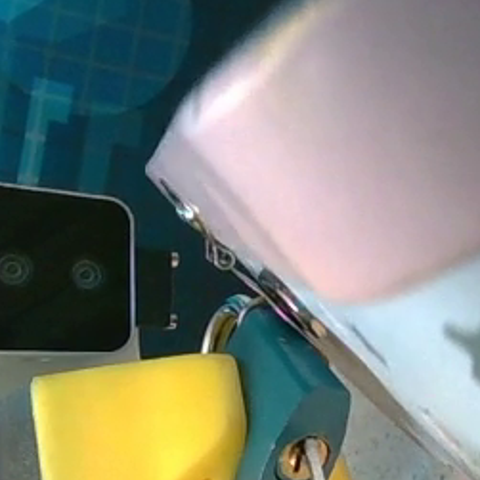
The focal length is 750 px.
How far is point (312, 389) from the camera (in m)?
0.107
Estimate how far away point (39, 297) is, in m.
0.186
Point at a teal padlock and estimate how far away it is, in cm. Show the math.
Location: (295, 396)
Opposite edges: (247, 416), (348, 394)
Span in pixels = √((348 - 247)² + (416 - 394)²) = 103 px
Actual span ≈ 1.6 cm
Distance = focal length × actual span / span in pixels = 750 × 1.6 / 103 = 11.7 cm
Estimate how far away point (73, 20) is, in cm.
66.0
